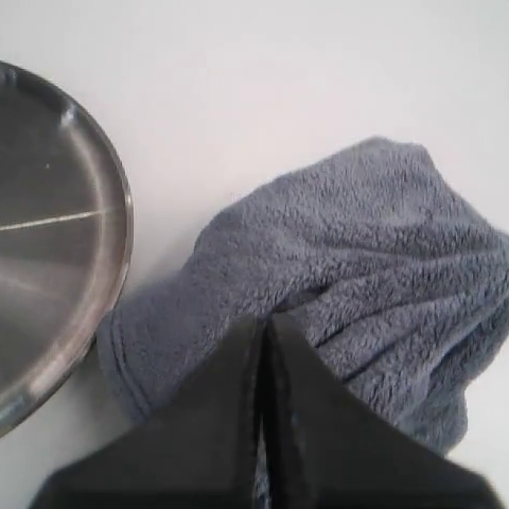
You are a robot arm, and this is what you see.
Closer to the TCP: the steel plate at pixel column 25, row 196 or the towel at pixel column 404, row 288?
The towel

